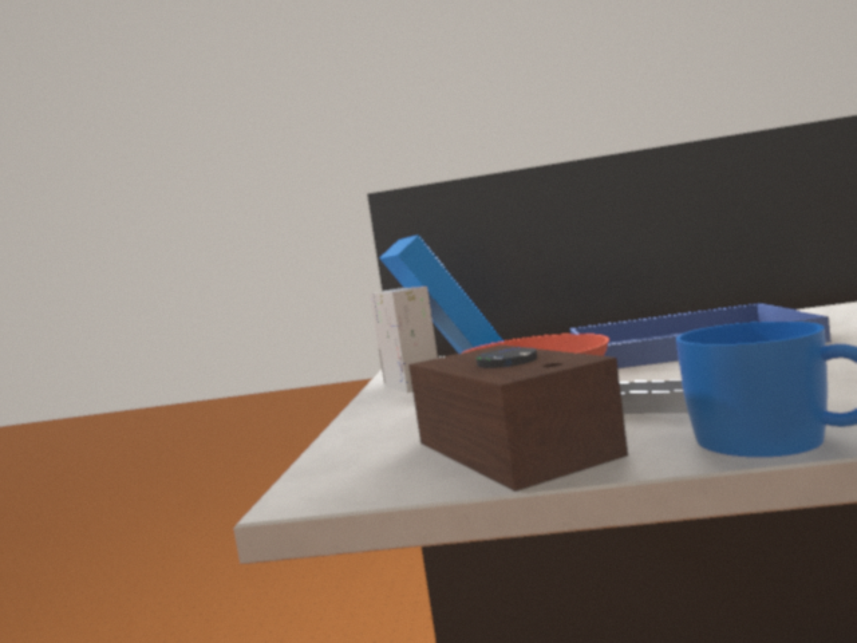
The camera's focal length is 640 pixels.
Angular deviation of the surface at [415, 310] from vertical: 0 deg
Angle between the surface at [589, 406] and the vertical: 0 deg
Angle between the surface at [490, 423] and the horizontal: 90 deg
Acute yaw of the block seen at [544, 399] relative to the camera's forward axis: 23 deg
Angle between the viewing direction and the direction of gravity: 85 deg
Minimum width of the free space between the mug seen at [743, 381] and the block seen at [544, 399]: 4.7 cm
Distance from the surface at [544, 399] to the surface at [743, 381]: 13.2 cm
